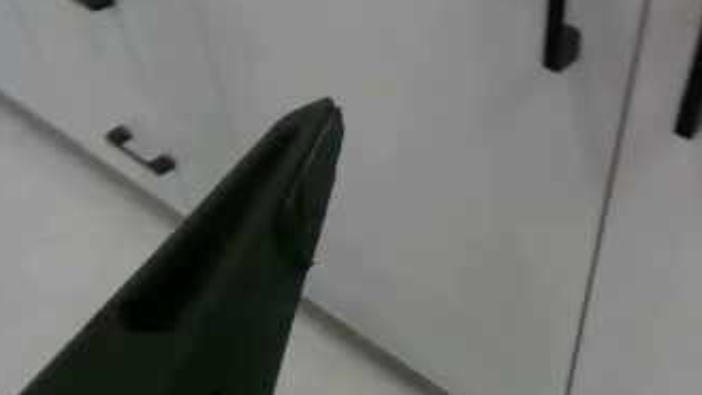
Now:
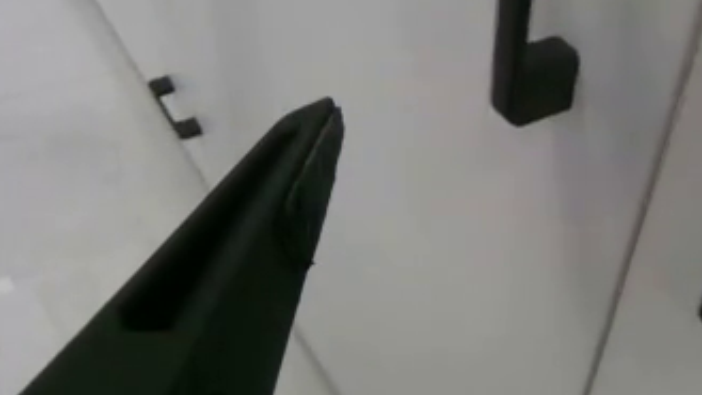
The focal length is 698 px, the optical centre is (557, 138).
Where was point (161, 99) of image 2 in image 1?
[122, 146]
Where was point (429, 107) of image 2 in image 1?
[474, 81]
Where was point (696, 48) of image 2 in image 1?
[643, 19]
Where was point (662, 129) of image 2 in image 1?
[631, 57]
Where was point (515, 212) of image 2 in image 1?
[546, 124]
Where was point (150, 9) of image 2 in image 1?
[100, 71]
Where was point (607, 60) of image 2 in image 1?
[598, 32]
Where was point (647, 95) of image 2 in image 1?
[622, 44]
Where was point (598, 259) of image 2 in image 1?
[603, 131]
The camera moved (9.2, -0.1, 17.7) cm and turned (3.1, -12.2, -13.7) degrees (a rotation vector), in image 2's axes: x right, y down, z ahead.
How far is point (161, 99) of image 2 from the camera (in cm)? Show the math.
Same point in image 1: (122, 146)
Lens distortion: small
Corrected for the turn = (122, 146) rotated by (-3.1, 12.2, 13.7) degrees = (311, 104)
Disparity in x = 311 - 161 = 150 px
Pixels from centre = 311 - 557 = -246 px
Depth = (focal length × move right - pixels from centre × move ahead) / disparity = (698 × 9.2 - (-246) × 17.7) / 150 = (6421.6 - (-4354.2)) / 150 = 10775.8 / 150 = 71.8 cm
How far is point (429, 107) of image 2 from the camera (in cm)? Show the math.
Same point in image 1: (474, 81)
Lens distortion: small
Corrected for the turn = (474, 81) rotated by (-3.1, 12.2, 13.7) degrees = (633, 118)
Disparity in x = 633 - 429 = 204 px
Pixels from centre = 633 - 557 = 76 px
Depth = (focal length × move right - pixels from centre × move ahead) / disparity = (698 × 9.2 - 76 × 17.7) / 204 = (6421.6 - 1345.2) / 204 = 5076.4 / 204 = 24.9 cm
